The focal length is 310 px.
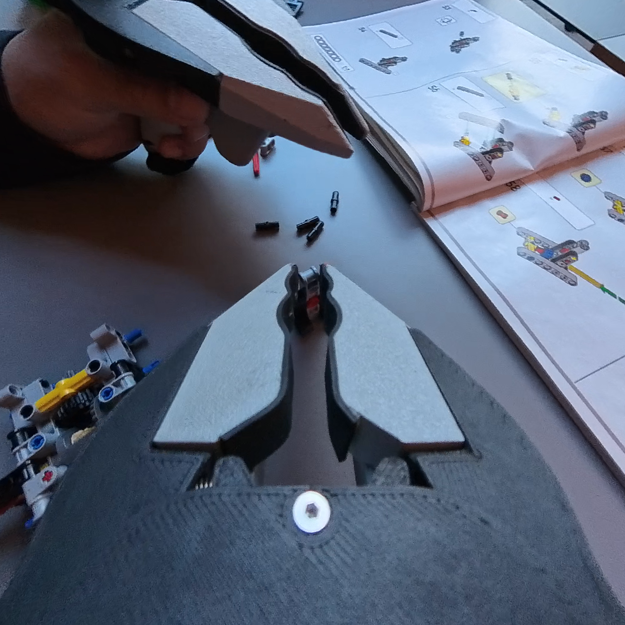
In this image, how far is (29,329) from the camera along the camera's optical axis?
183mm

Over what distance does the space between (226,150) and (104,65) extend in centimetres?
6.5

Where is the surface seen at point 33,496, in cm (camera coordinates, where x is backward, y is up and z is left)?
(-12.7, -7.3, 11.2)

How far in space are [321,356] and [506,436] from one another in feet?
0.373

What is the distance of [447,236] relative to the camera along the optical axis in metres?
0.203

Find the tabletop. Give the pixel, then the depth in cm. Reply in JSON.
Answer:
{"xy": [99, 268], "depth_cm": 20.0}

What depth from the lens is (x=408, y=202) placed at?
220 millimetres

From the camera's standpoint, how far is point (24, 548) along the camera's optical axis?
0.463ft

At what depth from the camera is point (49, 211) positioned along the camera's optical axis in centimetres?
21.9

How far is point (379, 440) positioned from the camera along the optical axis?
67 mm

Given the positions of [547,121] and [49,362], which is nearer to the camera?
[49,362]

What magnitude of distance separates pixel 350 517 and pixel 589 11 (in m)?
0.541

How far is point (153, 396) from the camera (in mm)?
74

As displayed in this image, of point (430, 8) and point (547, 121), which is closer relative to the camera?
point (547, 121)

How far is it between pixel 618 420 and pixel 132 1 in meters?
0.285

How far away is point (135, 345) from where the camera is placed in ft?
0.587

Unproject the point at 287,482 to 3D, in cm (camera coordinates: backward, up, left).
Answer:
(-15.1, -8.0, 1.2)
